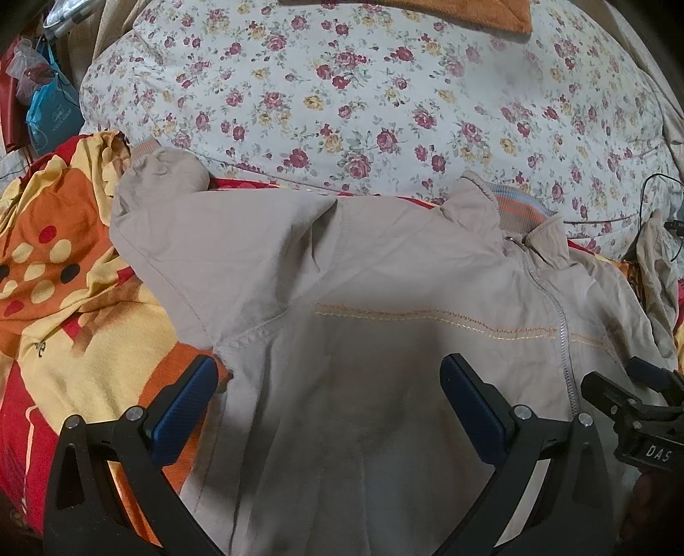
Estimate how far from the lens the surface at [155, 326] is. approx. 0.155 m
Check if the surface at [249, 469] is closer to camera than the surface at [113, 324]. Reply YES or NO. YES
the depth at the surface at [311, 465]? approx. 0.090 m
Quick one: how much further out is the surface at [493, 152] than the surface at [284, 434]? approx. 0.156 m
What depth does the camera see the surface at [174, 423] at? approx. 0.065 m
Calculate the distance from the surface at [113, 324] to the surface at [311, 465]. approx. 0.169 m
